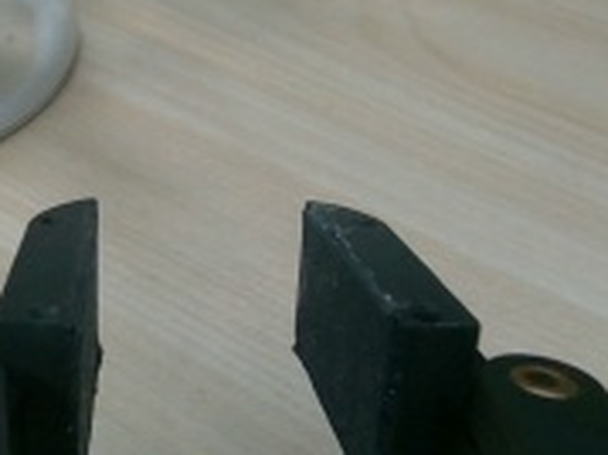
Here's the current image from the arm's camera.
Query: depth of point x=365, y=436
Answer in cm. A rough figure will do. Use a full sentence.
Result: The depth of point x=365, y=436 is 8 cm.
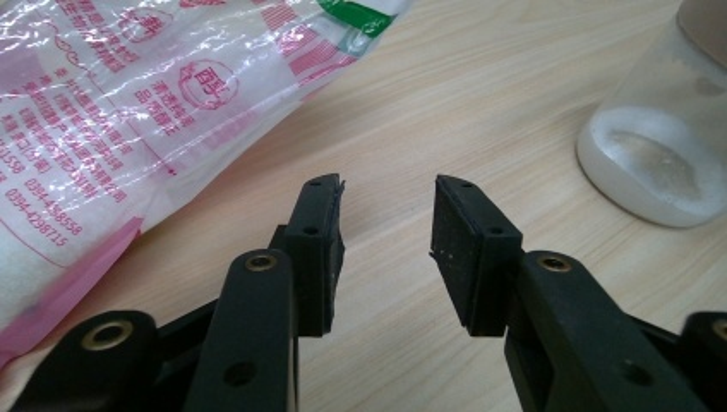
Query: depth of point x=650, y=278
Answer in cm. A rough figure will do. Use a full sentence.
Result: The depth of point x=650, y=278 is 17 cm.
